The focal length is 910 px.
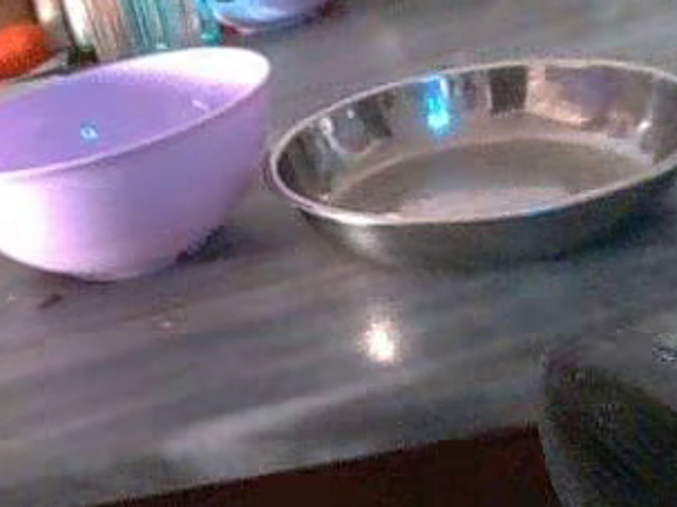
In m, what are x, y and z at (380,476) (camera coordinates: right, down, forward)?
(0.012, 0.063, 0.258)

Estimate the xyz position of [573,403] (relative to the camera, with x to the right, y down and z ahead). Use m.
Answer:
(0.024, 0.016, 0.098)

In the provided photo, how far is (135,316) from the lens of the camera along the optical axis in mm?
322

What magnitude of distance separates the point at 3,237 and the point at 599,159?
0.221 meters

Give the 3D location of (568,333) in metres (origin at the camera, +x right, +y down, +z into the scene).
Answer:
(0.064, 0.023, 0.269)

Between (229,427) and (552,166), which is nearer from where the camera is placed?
(229,427)

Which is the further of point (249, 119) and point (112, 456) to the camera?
point (249, 119)

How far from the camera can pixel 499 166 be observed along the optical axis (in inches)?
14.42

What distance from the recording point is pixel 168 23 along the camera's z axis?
0.545m

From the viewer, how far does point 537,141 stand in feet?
1.232

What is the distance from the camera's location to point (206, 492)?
0.836 feet

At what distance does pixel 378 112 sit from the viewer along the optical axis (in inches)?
15.66

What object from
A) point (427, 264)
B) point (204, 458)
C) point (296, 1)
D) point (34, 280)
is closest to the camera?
point (204, 458)

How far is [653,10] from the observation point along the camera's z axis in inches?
21.61

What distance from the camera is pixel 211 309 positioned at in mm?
318

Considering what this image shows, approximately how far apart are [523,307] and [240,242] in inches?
4.78

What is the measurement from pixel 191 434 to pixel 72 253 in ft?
0.324

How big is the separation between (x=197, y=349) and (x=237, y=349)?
0.047ft

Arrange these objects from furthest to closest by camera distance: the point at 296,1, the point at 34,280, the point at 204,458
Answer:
the point at 296,1 → the point at 34,280 → the point at 204,458

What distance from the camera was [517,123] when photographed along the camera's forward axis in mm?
384

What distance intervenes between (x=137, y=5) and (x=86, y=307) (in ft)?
0.848

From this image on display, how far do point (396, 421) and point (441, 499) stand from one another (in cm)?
2.9
